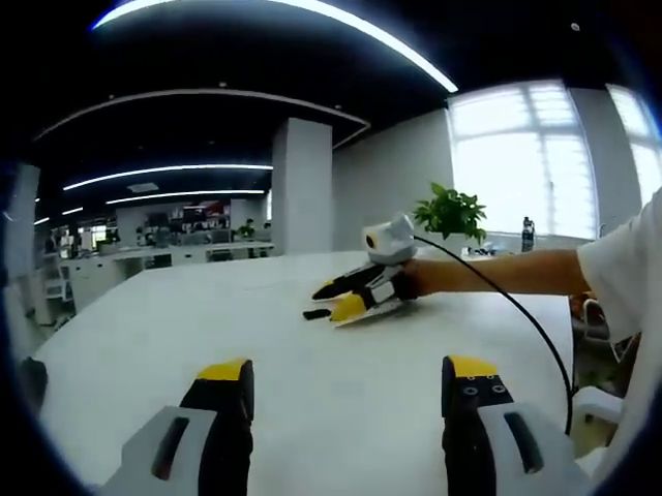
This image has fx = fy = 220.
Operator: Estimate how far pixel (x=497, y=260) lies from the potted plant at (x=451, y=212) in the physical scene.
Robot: 0.719 m
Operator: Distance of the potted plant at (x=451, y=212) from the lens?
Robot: 0.889 m
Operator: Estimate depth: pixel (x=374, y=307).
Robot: 0.300 m
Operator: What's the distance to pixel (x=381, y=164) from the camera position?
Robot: 2.989 m
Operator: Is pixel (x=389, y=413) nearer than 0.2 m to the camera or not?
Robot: Yes
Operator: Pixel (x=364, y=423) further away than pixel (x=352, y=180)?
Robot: No
